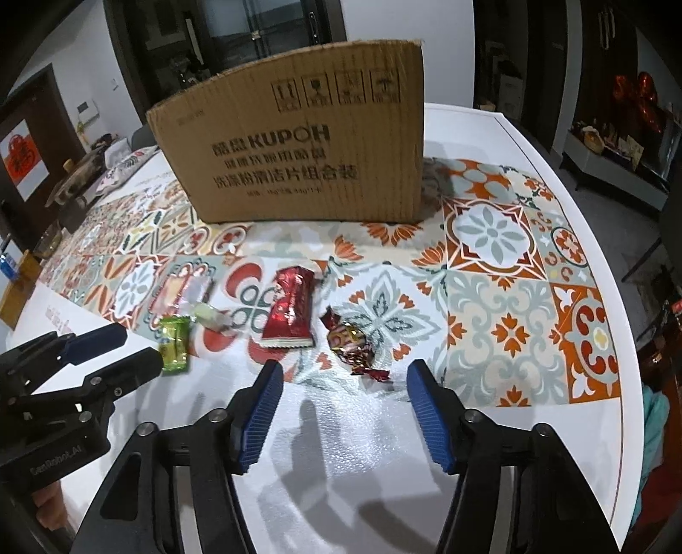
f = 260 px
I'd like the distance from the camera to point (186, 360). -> Its depth is about 17 centimeters.
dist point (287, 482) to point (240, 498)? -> About 3 centimeters, straight-line.
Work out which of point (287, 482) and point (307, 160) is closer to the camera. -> Point (287, 482), I think.
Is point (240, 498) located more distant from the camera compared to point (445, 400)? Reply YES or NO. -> YES
